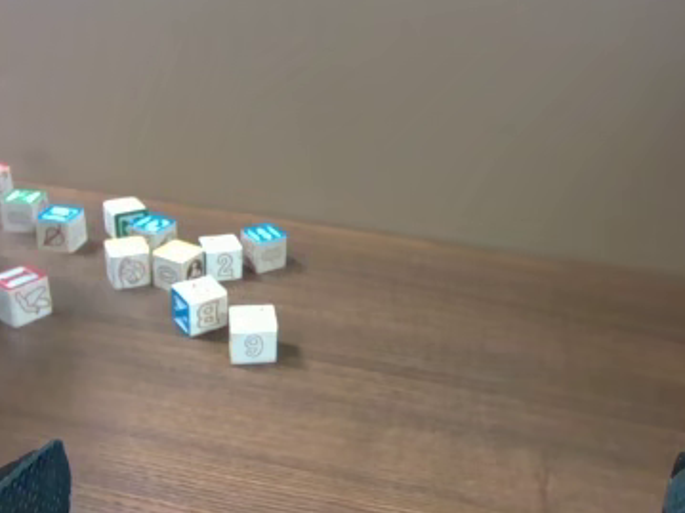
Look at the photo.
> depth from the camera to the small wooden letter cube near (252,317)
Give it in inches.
about 16.4in
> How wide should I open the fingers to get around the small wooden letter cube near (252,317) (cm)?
about 3.1cm
